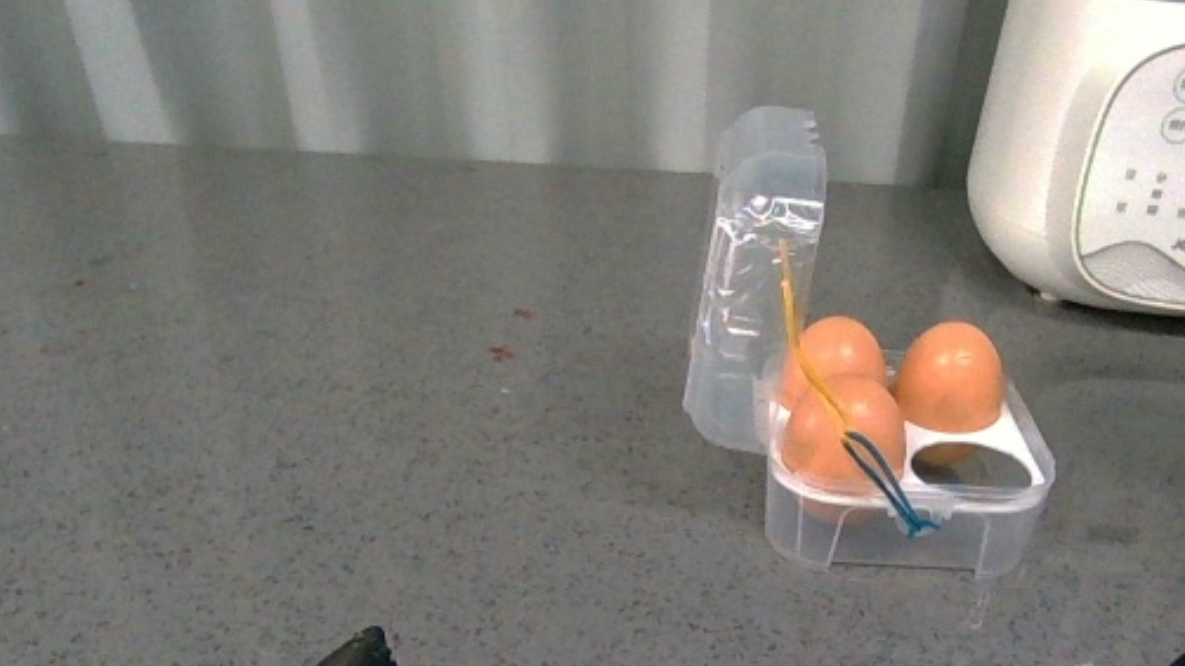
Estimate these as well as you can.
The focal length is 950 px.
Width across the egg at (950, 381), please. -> The width across the egg at (950, 381) works out to 0.038 meters.
